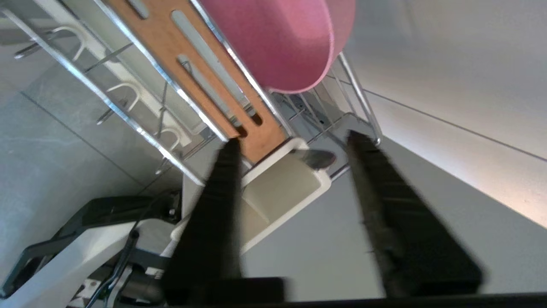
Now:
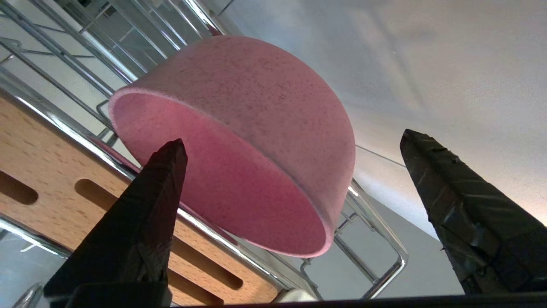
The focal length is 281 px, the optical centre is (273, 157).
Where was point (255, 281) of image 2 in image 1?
[271, 123]
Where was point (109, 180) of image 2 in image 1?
[185, 20]
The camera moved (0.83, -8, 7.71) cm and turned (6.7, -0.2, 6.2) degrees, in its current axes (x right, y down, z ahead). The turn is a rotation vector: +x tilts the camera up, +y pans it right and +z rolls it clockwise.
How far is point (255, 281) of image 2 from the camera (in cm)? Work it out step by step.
In image 1: (271, 123)
Lens distortion: small
Without the rotation = (271, 123) rotated by (-6.7, 0.2, -6.2) degrees = (270, 156)
Parallax in y = 156 − 281 = -125 px
Pixels from centre = 156 − 157 = -1 px
Depth = (focal length × move down − pixels from centre × move ahead) ÷ parallax = (281 × (-8) − (-1) × 7.71) ÷ (-125) = (-2248 − (-7.71)) ÷ (-125) = -2240.29 ÷ (-125) = 17.9 cm
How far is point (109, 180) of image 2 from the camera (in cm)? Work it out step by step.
In image 1: (185, 20)
Lens distortion: small
Without the rotation = (185, 20) rotated by (-6.7, 0.2, -6.2) degrees = (178, 68)
Parallax in y = 68 − 180 = -112 px
Pixels from centre = 68 − 157 = -89 px
Depth = (focal length × move down − pixels from centre × move ahead) ÷ parallax = (281 × (-8) − (-89) × 7.71) ÷ (-112) = (-2248 − (-686.19)) ÷ (-112) = -1561.81 ÷ (-112) = 13.9 cm
